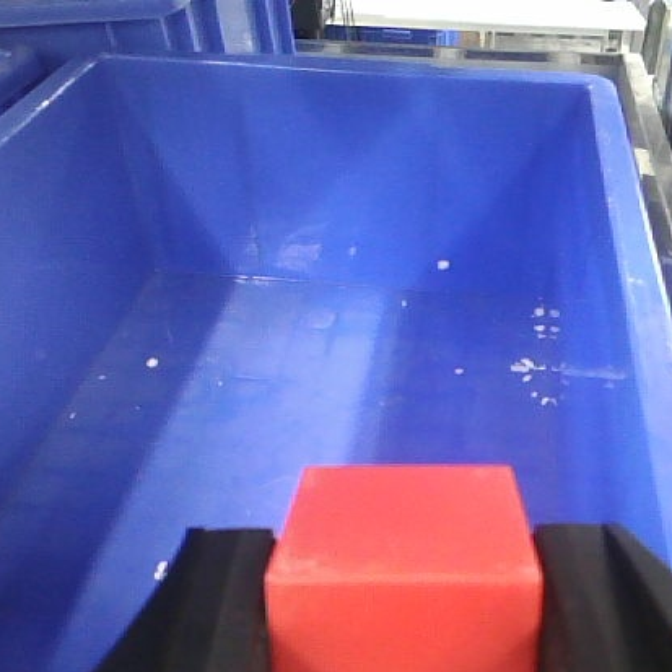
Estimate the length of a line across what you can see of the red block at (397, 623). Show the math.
Real size ~ 3.1 cm
Edge pixels: (267, 623), (541, 623)
Apparent size = 541 - 267 = 274 px
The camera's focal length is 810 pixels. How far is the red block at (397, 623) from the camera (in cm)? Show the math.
Depth = focal length * real size / apparent size = 810 * 3.1 / 274 = 9.2 cm
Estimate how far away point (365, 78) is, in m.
0.523
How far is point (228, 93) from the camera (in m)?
0.538
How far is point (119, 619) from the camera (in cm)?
39.7
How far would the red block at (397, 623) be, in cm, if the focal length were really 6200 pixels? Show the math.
Depth = focal length * real size / apparent size = 6200 * 3.1 / 274 = 70.1 cm
